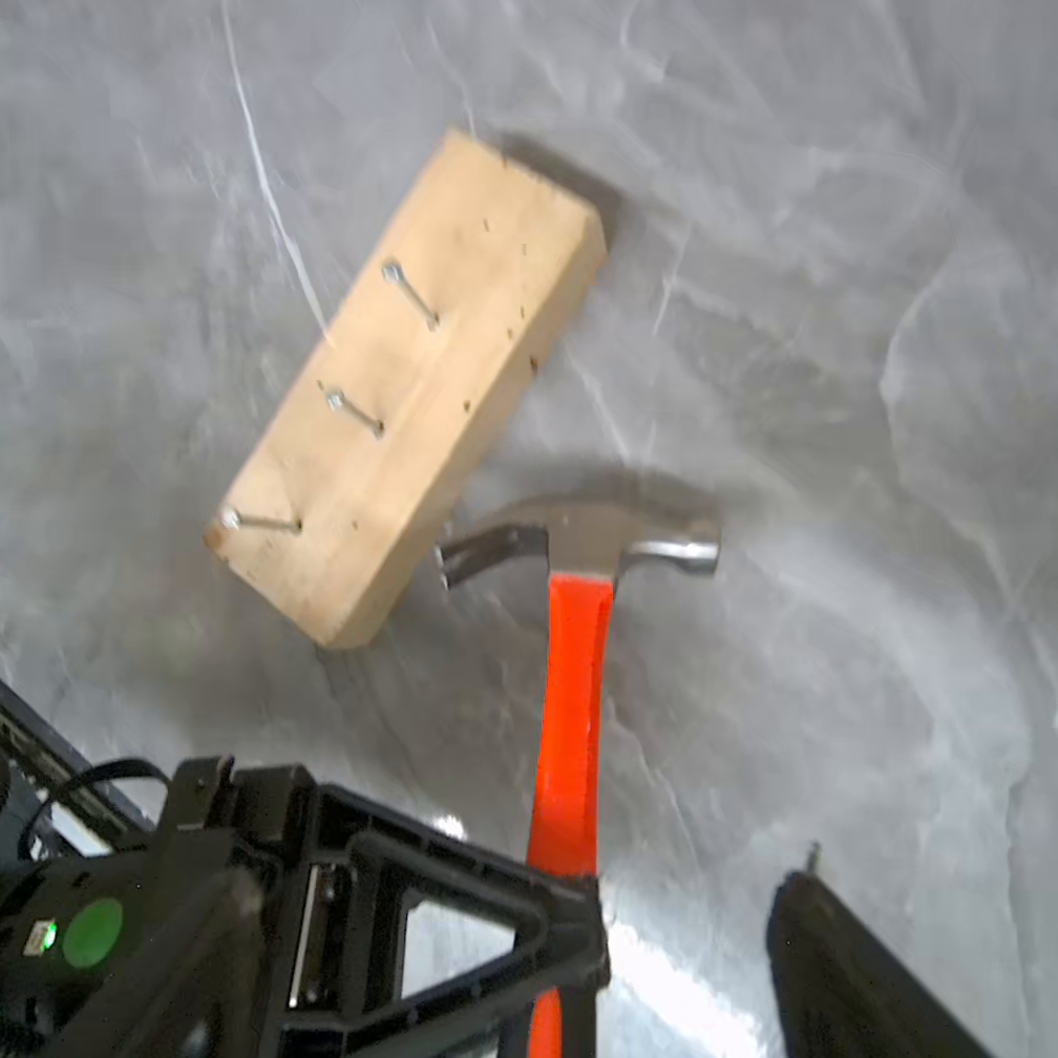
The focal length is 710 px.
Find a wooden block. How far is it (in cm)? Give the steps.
Position in the image: (494, 238)
Edges: (276, 606), (538, 176)
Span in the image = √((538 - 276)² + (606 - 176)²) = 504 px
True span ≈ 20.1 cm
Depth = focal length × true span / span in the image = 710 × 20.1 / 504 = 28.3 cm
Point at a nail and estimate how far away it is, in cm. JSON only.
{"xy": [397, 278], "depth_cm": 29.1}
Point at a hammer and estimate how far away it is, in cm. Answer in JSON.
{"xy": [592, 535], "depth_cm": 29.5}
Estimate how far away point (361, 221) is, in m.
0.36
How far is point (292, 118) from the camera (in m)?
0.38
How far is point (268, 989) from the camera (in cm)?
16.3
